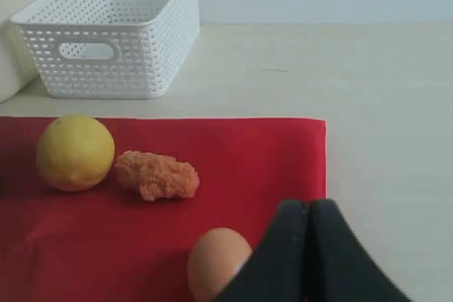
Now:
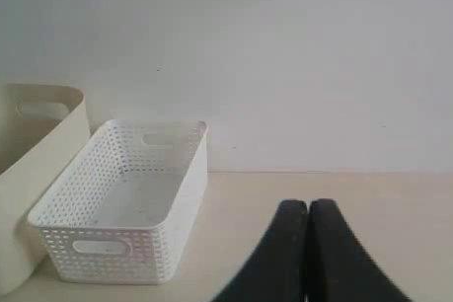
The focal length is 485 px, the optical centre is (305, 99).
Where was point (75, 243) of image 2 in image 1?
[61, 47]
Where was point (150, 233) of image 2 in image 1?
[139, 33]
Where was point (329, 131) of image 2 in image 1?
out of view
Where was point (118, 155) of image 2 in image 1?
[107, 2]
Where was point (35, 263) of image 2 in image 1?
[22, 80]
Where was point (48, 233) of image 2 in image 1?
[33, 35]
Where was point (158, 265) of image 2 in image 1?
[148, 75]
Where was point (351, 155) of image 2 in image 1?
[346, 5]
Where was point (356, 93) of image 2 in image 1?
out of view
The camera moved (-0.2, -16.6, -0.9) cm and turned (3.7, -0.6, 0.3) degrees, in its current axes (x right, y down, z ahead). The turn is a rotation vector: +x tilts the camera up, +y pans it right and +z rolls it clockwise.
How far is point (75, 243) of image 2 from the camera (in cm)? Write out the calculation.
In image 1: (61, 47)
Lens distortion: small
Without the rotation = (61, 47) rotated by (-3.7, 0.6, -0.3) degrees = (68, 80)
Parallax in y = 80 − 243 = -163 px
Pixels from centre = 80 − 99 = -19 px
Depth = (focal length × move down − pixels from centre × move ahead) ÷ parallax = (485 × (-16.6) − (-19) × (-0.9)) ÷ (-163) = (-8051 − 17.1) ÷ (-163) = -8068.1 ÷ (-163) = 49.5 cm
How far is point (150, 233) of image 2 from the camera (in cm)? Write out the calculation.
In image 1: (139, 33)
Lens distortion: small
Without the rotation = (139, 33) rotated by (-3.7, 0.6, -0.3) degrees = (145, 66)
Parallax in y = 66 − 233 = -167 px
Pixels from centre = 66 − 99 = -33 px
Depth = (focal length × move down − pixels from centre × move ahead) ÷ parallax = (485 × (-16.6) − (-33) × (-0.9)) ÷ (-167) = (-8051 − 29.7) ÷ (-167) = -8080.7 ÷ (-167) = 48.4 cm
